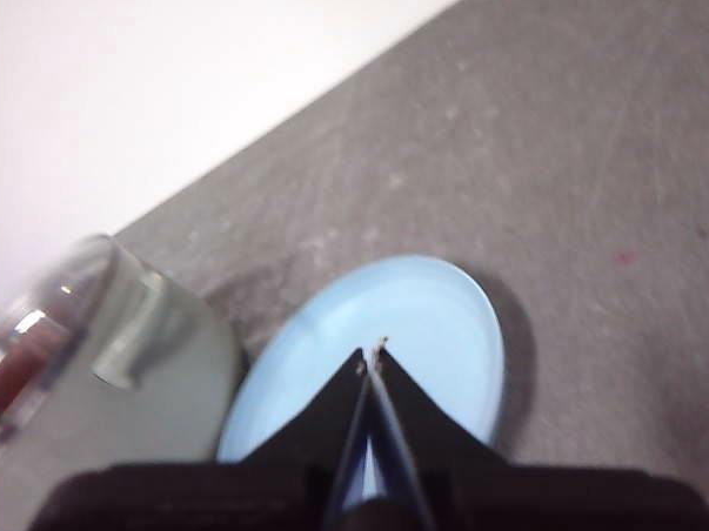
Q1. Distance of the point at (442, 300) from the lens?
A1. 0.331 m

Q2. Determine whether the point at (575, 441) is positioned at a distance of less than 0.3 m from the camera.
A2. Yep

